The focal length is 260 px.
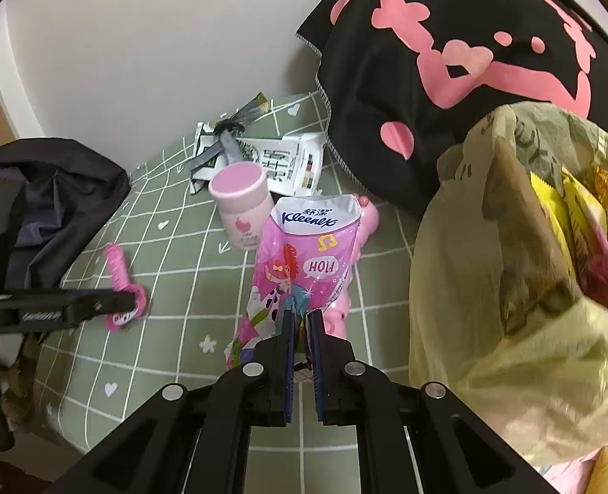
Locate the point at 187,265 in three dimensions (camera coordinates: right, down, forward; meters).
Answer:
(-0.115, 0.018, 0.238)

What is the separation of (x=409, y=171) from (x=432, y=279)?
0.330 ft

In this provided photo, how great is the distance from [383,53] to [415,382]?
0.275 metres

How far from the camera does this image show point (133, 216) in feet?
1.000

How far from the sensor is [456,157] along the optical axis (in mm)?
168

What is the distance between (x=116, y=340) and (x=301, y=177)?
239mm

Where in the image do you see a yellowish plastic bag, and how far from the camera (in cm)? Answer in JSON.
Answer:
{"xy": [489, 266], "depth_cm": 9.7}

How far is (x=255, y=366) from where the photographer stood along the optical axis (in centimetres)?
7.6

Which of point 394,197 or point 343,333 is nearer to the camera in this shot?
point 343,333

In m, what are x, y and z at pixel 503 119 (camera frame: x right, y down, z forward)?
(0.115, -0.075, 0.104)

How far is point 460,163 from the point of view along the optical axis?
0.525ft

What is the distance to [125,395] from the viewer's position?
15.4 cm

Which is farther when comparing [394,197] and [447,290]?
[394,197]

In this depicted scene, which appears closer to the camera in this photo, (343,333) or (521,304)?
(521,304)

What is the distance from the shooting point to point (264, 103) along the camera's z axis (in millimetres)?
274

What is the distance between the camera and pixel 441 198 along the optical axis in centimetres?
18.0

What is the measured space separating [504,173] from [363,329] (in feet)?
0.458

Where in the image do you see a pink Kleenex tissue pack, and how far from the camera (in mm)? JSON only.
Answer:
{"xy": [313, 249], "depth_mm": 127}

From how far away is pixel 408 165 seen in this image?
0.203 m
